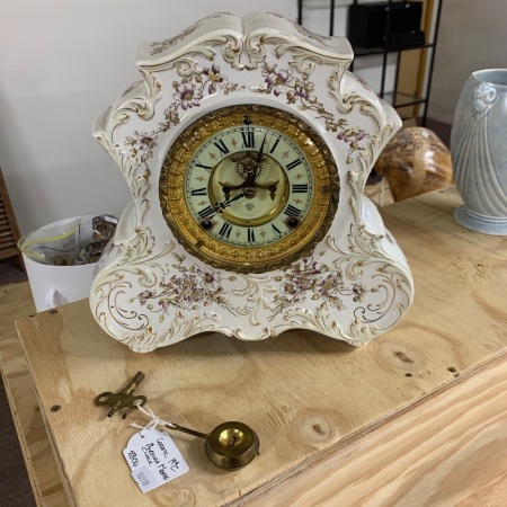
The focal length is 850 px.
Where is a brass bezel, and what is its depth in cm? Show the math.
Location: (249, 254)
Edges: (159, 193), (337, 190)
Size in pixels = √((337 − 159)² + (193 − 190)²) = 178 px
True size ≈ 14.2 cm
Depth = focal length × true size / size in pixels = 850 × 14.2 / 178 = 67.8 cm
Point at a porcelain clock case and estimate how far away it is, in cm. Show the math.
Location: (249, 193)
Edges: (246, 17), (252, 338)
Size in pixels = √((252 − 246)² + (338 − 17)²) = 321 px
True size ≈ 25.7 cm
Depth = focal length × true size / size in pixels = 850 × 25.7 / 321 = 68.1 cm
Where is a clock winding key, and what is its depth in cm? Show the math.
Location: (123, 397)
Edges: (96, 403), (143, 377)
Size in pixels = √((143 − 96)² + (403 − 377)²) = 54 px
True size ≈ 4.3 cm
Depth = focal length × true size / size in pixels = 850 × 4.3 / 54 = 67.7 cm
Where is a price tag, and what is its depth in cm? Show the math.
Location: (153, 459)
Edges: (133, 436), (171, 480)
Size in pixels = √((171 − 133)² + (480 − 436)²) = 58 px
True size ≈ 4.3 cm
Depth = focal length × true size / size in pixels = 850 × 4.3 / 58 = 63.0 cm
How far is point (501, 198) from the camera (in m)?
0.868
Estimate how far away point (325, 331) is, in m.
0.726
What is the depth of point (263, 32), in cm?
62.8
